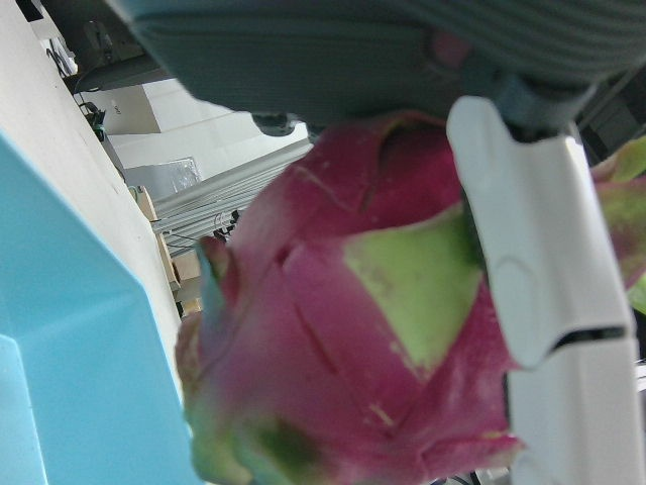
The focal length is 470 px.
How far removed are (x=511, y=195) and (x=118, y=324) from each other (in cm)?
36.0

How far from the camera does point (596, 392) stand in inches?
2.58

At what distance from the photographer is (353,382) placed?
92 mm

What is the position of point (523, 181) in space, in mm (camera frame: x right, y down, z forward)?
(30, -9, 70)

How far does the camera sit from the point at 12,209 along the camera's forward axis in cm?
23.1

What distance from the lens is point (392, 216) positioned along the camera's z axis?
0.09 m

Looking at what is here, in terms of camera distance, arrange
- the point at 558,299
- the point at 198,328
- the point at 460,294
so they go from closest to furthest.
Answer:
the point at 558,299 → the point at 460,294 → the point at 198,328

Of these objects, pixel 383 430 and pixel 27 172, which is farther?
pixel 27 172

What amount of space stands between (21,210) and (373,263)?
0.718 feet

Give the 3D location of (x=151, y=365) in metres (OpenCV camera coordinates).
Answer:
(-0.131, 0.094, 0.353)

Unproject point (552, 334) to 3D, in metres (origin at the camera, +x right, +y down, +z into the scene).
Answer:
(0.033, 0.013, 0.067)

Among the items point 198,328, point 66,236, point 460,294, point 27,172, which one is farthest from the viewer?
point 66,236

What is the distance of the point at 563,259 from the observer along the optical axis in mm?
67

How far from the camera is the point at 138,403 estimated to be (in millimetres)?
339

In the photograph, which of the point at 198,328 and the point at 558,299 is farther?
the point at 198,328

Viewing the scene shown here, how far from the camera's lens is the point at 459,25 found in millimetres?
66

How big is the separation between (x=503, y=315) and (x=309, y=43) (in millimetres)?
56

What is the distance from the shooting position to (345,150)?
9.5 cm

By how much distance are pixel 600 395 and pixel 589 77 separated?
0.149ft

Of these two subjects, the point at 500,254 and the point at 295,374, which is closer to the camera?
the point at 500,254

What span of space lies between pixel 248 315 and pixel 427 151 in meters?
0.05

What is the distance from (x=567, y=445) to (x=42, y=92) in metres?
0.89

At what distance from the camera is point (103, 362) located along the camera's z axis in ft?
1.16
